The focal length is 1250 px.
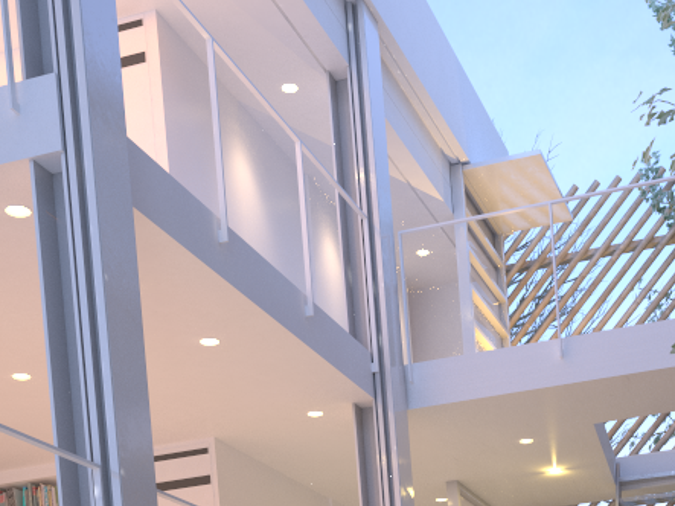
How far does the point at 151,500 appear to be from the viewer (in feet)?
9.80

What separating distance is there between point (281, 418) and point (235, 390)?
35 cm

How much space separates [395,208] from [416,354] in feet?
3.13

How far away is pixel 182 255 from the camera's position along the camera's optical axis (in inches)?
145

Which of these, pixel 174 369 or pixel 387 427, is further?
pixel 387 427

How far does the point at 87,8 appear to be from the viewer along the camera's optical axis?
332 cm

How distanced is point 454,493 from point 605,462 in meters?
0.70

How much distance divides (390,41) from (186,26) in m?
0.87

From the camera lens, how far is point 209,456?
16.7 feet

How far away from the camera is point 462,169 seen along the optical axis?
6.36 m

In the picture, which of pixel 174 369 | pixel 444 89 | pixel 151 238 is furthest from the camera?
pixel 444 89

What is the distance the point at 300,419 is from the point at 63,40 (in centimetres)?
199

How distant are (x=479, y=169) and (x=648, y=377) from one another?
1891 mm

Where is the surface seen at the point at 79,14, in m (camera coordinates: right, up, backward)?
(-0.53, 0.45, -3.28)

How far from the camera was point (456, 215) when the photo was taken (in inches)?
248

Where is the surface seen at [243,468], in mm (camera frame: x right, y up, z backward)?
(-400, -793, -5285)

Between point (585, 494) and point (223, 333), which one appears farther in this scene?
point (585, 494)

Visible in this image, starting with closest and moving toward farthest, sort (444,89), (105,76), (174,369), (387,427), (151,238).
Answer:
1. (105,76)
2. (151,238)
3. (174,369)
4. (387,427)
5. (444,89)

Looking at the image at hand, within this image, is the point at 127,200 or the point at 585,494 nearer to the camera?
the point at 127,200

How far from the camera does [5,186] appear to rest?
131 inches

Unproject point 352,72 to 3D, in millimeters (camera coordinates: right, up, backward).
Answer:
(71, 581, -5237)

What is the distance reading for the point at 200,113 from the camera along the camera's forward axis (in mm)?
5099

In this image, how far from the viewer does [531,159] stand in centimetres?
628
